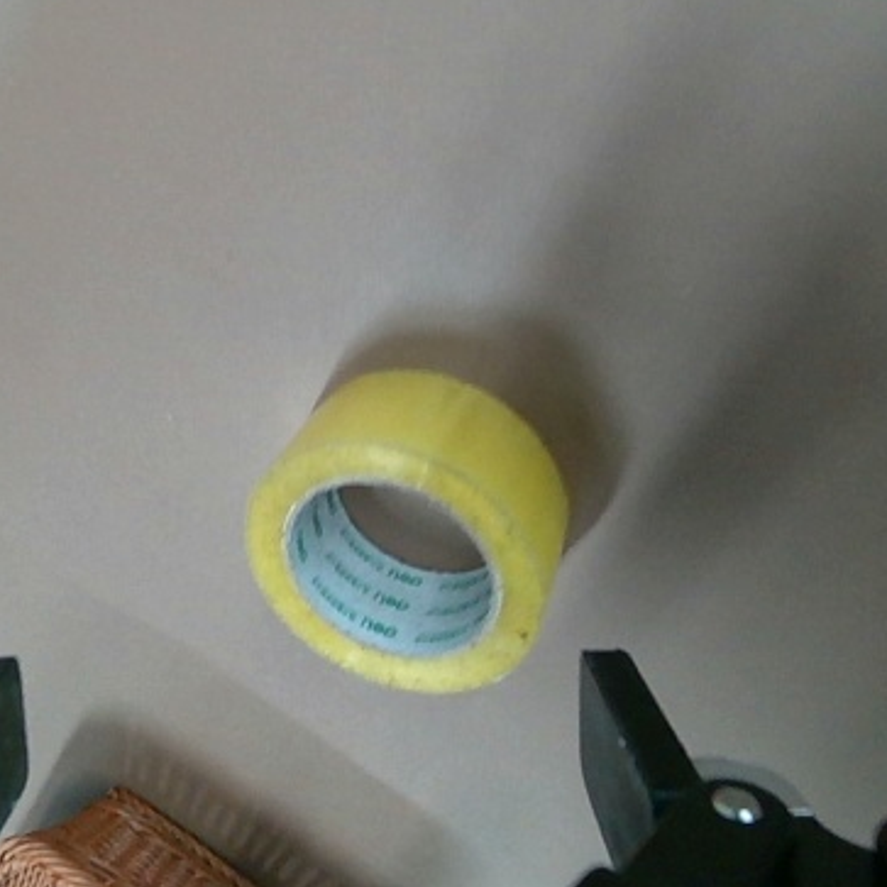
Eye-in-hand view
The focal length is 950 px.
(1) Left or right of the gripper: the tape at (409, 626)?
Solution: right
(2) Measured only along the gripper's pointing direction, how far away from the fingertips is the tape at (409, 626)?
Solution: roughly 184 millimeters
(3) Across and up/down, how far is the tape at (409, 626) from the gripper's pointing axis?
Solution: 28 millimeters right, 76 millimeters down
